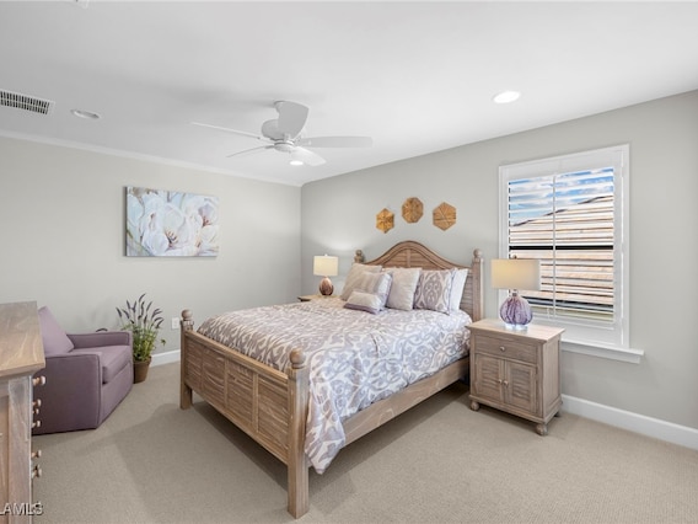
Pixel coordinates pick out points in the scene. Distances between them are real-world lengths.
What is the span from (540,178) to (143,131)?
3.68 meters

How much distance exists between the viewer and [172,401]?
324cm

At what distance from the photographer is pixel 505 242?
3408 mm

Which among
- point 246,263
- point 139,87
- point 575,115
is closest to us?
point 139,87

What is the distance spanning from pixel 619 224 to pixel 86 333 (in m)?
4.77

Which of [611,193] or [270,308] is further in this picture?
[270,308]

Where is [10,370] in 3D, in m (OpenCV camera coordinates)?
(-1.12, 0.36, 1.18)

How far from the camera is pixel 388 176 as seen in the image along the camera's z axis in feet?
14.6

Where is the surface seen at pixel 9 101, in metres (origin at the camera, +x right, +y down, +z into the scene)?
(-2.52, -1.19, 2.63)

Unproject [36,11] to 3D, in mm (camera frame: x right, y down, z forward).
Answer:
(-1479, -1184, 1677)

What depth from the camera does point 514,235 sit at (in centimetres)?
336

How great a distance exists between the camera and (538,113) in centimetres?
286

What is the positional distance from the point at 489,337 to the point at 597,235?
1207 millimetres

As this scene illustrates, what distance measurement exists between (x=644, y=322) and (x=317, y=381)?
2530 mm

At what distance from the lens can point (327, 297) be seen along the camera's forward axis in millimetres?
4780

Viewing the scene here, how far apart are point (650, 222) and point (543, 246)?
0.76 meters

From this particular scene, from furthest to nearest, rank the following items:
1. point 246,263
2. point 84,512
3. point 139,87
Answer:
point 246,263 → point 139,87 → point 84,512

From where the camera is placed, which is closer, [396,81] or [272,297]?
[396,81]

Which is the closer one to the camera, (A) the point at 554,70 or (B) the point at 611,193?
(A) the point at 554,70

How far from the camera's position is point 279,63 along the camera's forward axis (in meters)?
2.11

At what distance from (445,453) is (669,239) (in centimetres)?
224

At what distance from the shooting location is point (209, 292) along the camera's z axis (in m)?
4.66

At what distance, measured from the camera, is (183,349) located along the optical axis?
314cm
